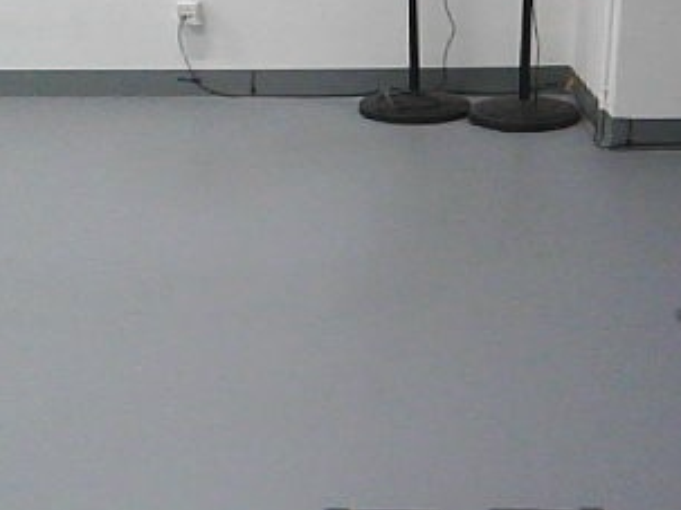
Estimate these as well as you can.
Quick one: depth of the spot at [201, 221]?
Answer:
In camera coordinates, the spot at [201, 221] has a depth of 299 cm.
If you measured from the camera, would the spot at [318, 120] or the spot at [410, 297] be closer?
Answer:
In the depth comparison of the spot at [318, 120] and the spot at [410, 297], the closer one is the spot at [410, 297].
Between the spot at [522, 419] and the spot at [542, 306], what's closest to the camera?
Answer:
Between the spot at [522, 419] and the spot at [542, 306], the one more in the foreground is the spot at [522, 419].
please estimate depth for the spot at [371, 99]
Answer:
The distance between the lens and the spot at [371, 99] is 402 cm.
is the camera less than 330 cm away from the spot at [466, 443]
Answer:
yes
